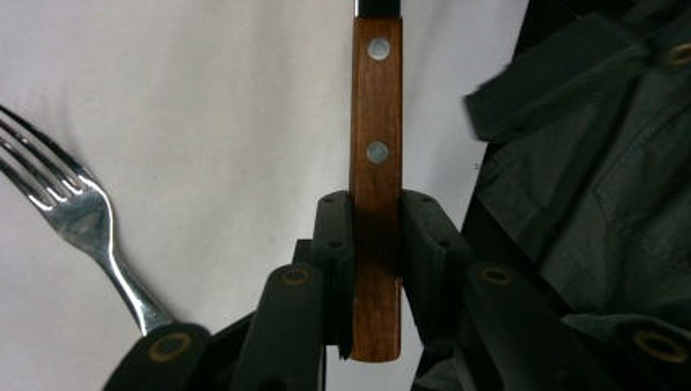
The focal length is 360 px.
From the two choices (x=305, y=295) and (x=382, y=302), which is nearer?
(x=305, y=295)

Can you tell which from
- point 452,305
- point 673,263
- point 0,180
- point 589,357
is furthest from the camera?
point 673,263

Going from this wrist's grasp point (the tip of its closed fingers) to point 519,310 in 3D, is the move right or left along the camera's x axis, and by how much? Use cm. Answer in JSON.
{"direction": "right", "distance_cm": 1.8}

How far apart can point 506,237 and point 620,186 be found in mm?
80

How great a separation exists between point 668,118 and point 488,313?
0.905 ft

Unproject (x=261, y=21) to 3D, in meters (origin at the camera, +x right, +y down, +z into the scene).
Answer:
(-0.037, -0.077, 0.156)

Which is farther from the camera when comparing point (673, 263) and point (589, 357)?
point (673, 263)

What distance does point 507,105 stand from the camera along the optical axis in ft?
0.329

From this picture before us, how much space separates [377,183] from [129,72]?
0.409 feet

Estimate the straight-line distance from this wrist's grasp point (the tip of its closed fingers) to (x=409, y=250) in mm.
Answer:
30

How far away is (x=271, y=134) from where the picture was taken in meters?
0.159

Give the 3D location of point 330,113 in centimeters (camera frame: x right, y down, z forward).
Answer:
(-0.7, -3.8, 16.4)

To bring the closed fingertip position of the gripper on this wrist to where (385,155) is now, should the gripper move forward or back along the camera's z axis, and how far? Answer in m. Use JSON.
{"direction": "back", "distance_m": 0.027}

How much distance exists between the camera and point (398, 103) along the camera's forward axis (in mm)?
84

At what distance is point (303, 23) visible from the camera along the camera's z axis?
16.0cm

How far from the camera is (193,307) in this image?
156 mm

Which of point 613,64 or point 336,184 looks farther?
point 336,184

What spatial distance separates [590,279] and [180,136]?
0.266m

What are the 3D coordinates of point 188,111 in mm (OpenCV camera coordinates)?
(-68, -36, 152)

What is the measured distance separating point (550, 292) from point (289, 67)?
0.752 feet

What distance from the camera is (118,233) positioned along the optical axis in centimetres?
14.9

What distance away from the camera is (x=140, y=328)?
0.496ft

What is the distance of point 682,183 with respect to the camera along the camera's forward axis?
0.764 ft

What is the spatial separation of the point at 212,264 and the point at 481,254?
0.187 metres

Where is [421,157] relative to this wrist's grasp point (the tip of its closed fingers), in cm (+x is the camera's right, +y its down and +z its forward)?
(2.8, -2.6, 6.0)

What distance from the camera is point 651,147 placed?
237 mm

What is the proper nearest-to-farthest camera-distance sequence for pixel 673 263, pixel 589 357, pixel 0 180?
pixel 589 357, pixel 0 180, pixel 673 263
